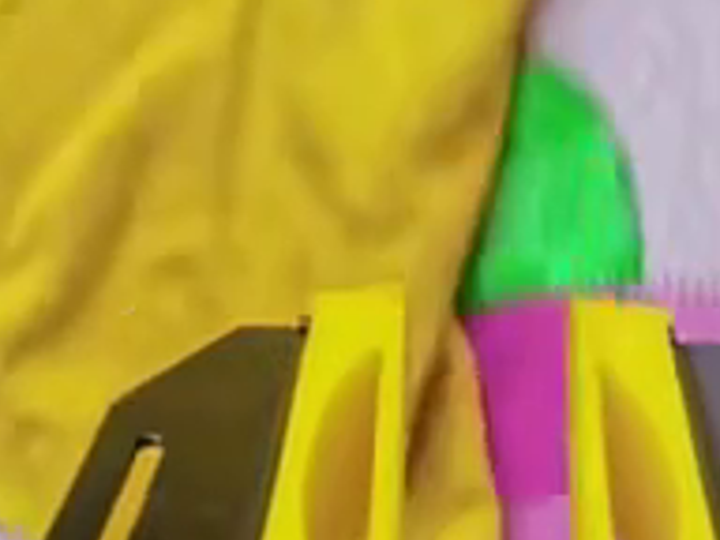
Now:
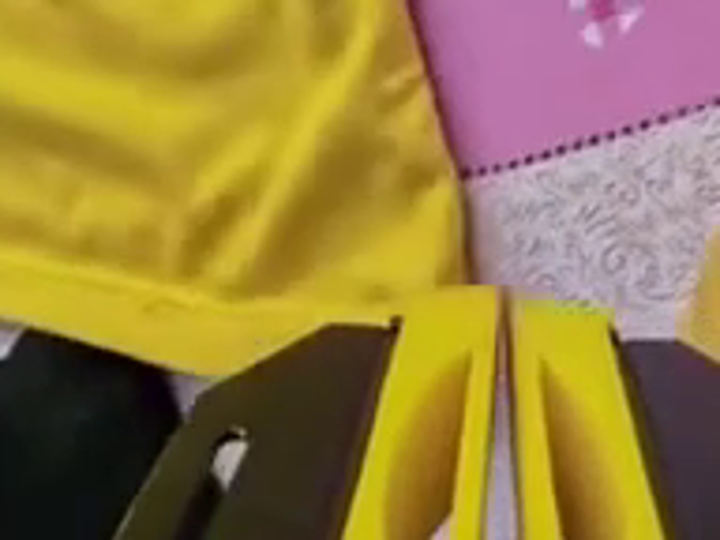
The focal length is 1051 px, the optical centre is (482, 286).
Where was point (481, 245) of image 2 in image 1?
out of view
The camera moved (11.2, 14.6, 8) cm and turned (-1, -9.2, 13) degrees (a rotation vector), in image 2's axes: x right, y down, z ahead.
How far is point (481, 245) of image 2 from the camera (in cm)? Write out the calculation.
Match in image 1: out of view, so can't triangulate
Estimated depth ≈ 27.9 cm
